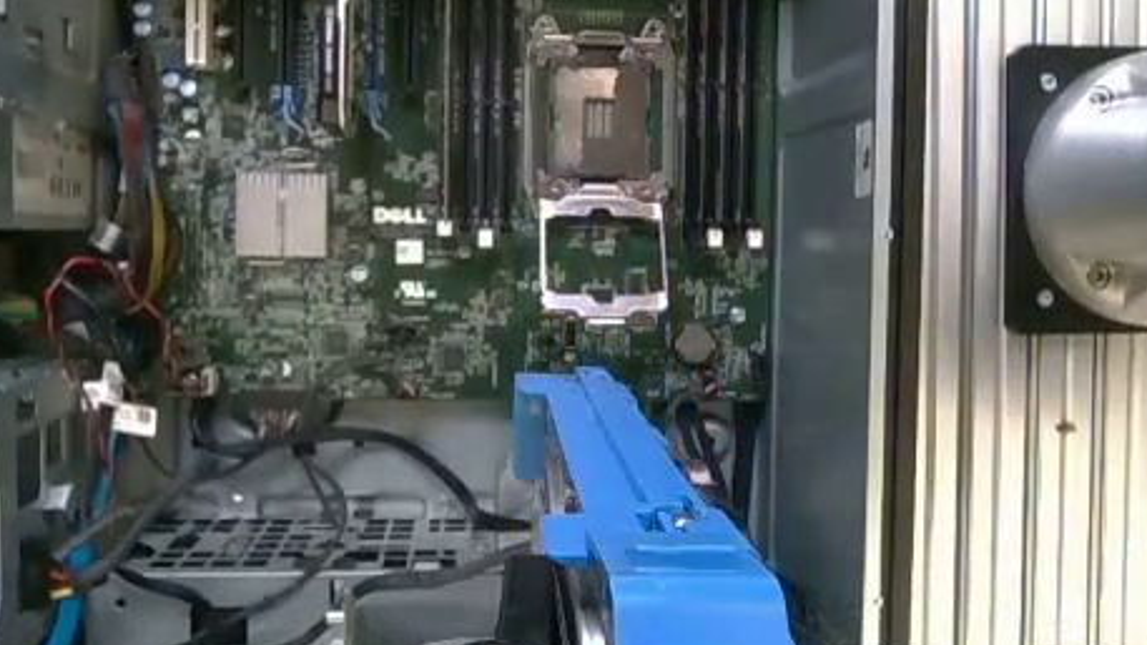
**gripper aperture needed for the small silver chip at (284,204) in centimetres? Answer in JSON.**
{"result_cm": 4.4}

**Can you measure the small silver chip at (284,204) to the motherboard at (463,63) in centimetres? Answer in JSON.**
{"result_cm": 11.2}

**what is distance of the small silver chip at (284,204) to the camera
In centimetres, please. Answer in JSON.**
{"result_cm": 48.9}

